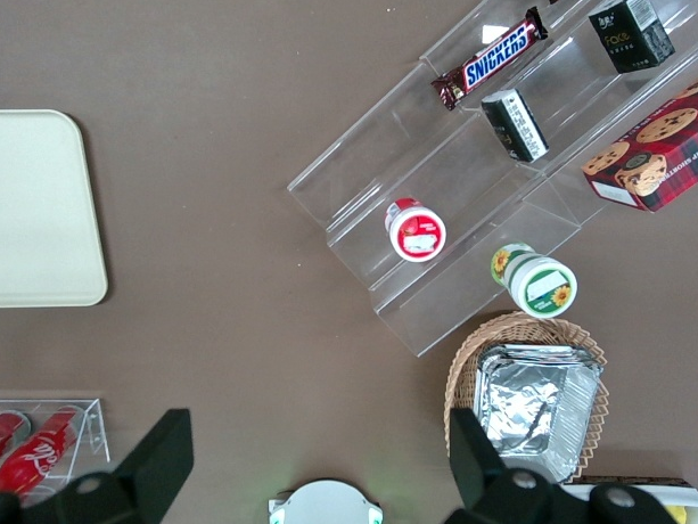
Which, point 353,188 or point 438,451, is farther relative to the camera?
point 438,451

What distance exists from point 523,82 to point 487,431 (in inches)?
19.38

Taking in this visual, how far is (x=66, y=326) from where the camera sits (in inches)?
25.09

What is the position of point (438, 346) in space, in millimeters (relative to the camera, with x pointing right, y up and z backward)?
(131, -124, -659)

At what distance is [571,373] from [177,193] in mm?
574

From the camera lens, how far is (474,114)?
54.4cm

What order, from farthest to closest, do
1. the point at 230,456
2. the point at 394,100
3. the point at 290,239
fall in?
the point at 230,456 → the point at 290,239 → the point at 394,100

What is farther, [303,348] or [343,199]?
[303,348]

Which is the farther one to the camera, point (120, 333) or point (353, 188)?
point (120, 333)

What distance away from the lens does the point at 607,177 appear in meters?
0.46

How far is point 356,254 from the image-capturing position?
0.60 m

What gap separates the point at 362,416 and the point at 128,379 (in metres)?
0.35

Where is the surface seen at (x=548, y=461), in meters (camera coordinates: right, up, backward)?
(0.295, -0.296, -0.676)

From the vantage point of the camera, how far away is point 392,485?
2.393 feet

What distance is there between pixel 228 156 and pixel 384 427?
0.46 meters

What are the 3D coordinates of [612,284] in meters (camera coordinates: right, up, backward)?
(0.369, -0.031, -0.635)

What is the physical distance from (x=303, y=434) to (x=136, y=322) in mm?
296

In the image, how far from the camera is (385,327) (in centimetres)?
64.6

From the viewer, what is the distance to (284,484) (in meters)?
0.72

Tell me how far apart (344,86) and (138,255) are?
0.35m

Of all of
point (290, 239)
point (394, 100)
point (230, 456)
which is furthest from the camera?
point (230, 456)

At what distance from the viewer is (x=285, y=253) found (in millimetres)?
608

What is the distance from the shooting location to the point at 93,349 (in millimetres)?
649
